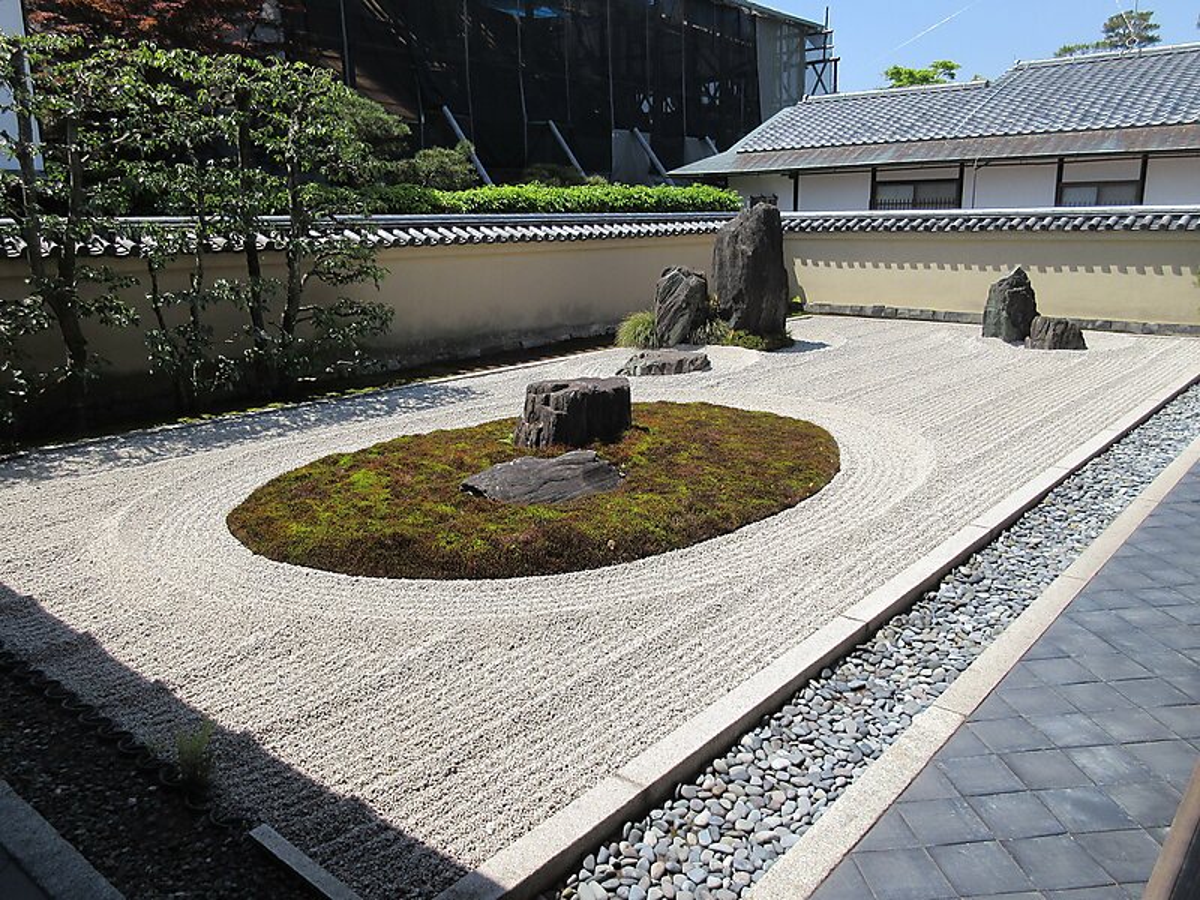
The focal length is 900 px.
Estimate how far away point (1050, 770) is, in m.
3.406
